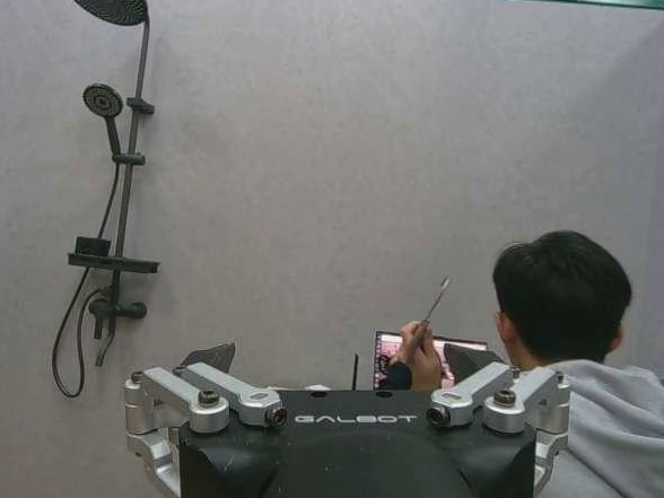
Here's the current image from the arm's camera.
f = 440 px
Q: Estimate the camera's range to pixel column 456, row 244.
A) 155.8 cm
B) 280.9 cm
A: A
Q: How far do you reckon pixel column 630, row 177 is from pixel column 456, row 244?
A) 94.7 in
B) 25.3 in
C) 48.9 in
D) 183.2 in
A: B
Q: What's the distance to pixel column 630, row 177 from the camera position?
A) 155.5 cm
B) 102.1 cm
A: A
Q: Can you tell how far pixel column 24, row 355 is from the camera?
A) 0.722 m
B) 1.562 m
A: B
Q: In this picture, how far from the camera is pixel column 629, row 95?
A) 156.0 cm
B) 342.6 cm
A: A
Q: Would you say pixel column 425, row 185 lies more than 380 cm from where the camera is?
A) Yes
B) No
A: B
